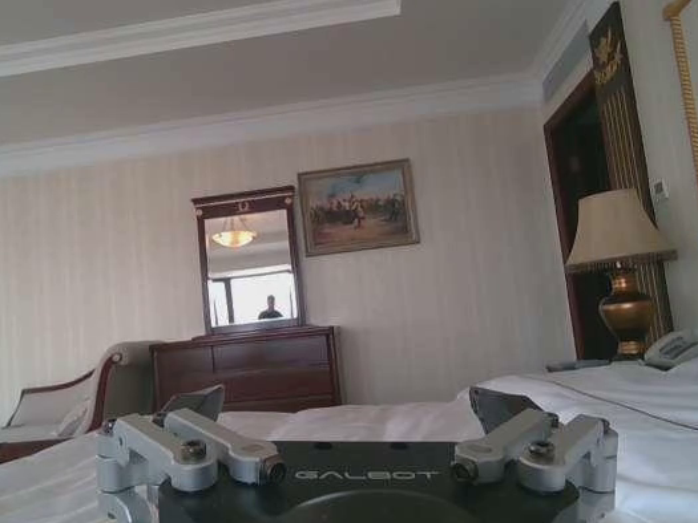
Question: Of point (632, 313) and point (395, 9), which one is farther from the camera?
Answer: point (395, 9)

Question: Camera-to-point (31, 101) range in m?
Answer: 3.15 metres

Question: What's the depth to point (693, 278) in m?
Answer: 2.11 metres

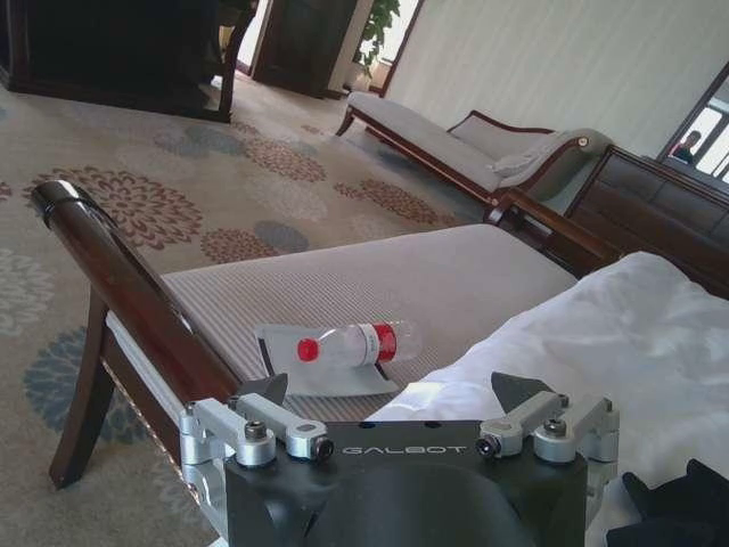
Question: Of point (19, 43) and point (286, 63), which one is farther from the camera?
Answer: point (286, 63)

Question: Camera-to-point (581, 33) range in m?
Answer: 3.15 metres

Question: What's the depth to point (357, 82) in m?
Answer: 5.31 metres

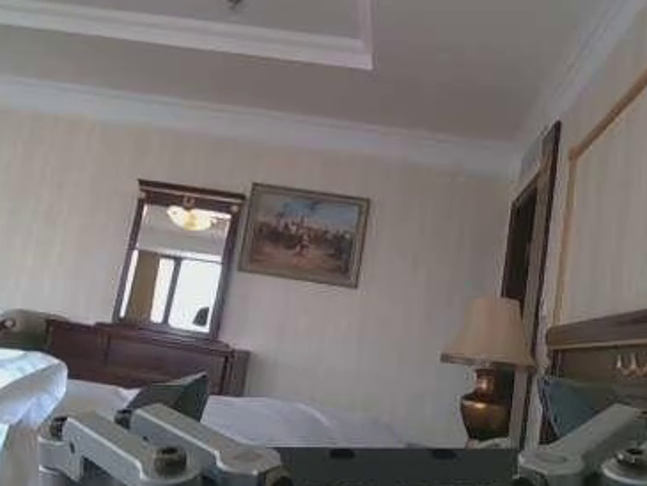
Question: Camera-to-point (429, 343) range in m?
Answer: 4.37 metres

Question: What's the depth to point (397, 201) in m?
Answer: 4.55 metres

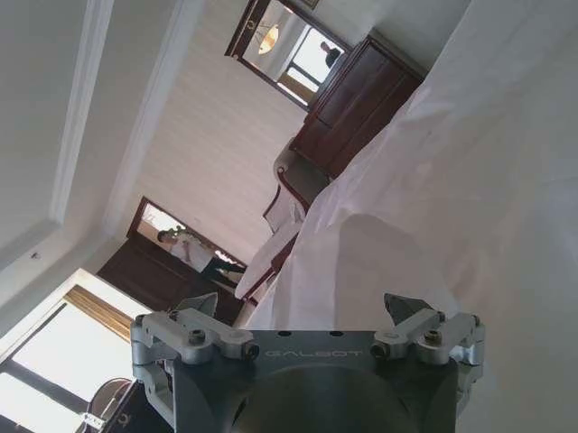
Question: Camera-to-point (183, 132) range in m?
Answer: 3.96 metres

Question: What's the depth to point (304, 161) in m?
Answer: 3.42 metres

